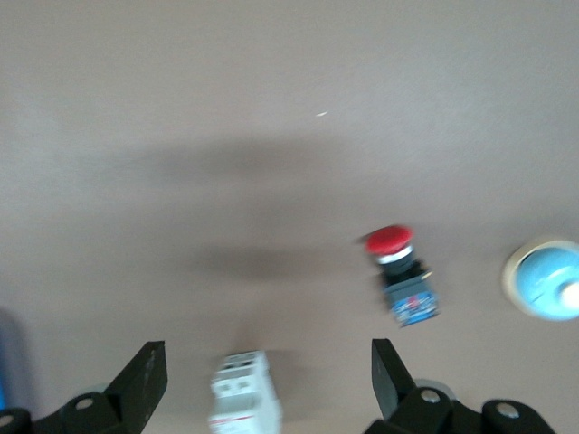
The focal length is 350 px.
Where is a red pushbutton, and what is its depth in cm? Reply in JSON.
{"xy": [403, 272], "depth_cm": 28.4}
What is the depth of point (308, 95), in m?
0.288
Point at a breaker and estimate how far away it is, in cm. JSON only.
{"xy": [242, 391], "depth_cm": 30.1}
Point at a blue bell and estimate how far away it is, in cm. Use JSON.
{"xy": [545, 281], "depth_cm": 26.8}
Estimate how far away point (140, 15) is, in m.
0.287
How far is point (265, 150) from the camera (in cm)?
30.0
